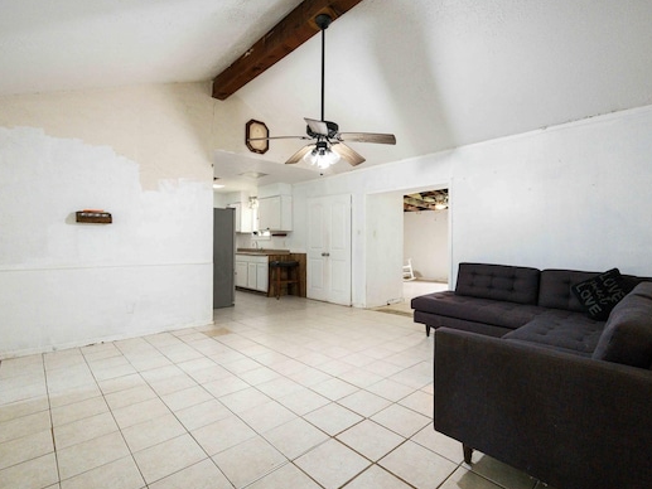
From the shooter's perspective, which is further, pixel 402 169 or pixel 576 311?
pixel 402 169

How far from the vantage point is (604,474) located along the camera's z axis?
121 cm

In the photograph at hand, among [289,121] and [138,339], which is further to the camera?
[289,121]

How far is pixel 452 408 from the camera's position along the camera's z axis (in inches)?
64.8

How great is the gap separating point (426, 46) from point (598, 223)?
8.44 feet

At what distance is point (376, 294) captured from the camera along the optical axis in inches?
230

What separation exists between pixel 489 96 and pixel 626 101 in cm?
121

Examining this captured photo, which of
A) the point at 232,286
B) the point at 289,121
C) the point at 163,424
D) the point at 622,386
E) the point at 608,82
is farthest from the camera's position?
the point at 232,286

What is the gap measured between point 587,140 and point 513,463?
3481 millimetres

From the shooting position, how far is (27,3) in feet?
7.18

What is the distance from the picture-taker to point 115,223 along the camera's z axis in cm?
387

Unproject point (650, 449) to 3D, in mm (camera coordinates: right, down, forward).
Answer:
(1169, 741, 1131)

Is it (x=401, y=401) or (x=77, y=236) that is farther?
(x=77, y=236)

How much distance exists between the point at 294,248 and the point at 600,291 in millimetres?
5344

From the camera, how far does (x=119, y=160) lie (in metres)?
3.87

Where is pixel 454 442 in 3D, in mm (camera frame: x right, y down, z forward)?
(777, 1205, 1894)

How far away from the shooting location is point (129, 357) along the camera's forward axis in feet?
10.8

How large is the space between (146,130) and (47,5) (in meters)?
1.87

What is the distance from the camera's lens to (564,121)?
3540 mm

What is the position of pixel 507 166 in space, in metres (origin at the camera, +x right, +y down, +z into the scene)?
(2.26, -0.96, 3.99)

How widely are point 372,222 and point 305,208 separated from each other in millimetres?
1709

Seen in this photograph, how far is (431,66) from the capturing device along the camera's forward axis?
11.3 ft

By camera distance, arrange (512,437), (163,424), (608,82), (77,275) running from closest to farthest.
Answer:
(512,437)
(163,424)
(608,82)
(77,275)
